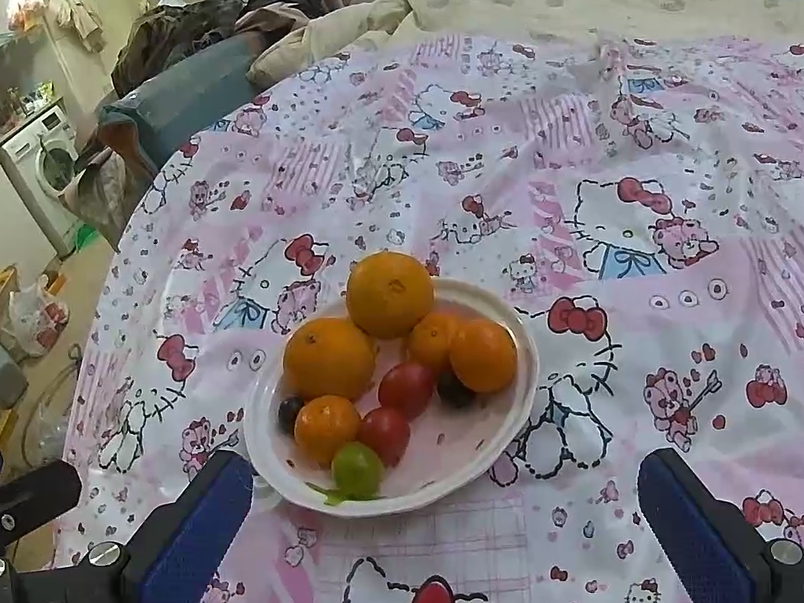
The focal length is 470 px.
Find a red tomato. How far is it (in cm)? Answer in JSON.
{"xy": [384, 431], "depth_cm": 27.3}
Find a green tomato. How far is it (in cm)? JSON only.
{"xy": [358, 468], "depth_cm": 25.0}
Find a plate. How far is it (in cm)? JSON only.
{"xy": [456, 444], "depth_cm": 27.9}
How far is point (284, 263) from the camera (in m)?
0.433
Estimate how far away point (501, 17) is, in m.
0.812
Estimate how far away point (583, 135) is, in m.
0.479
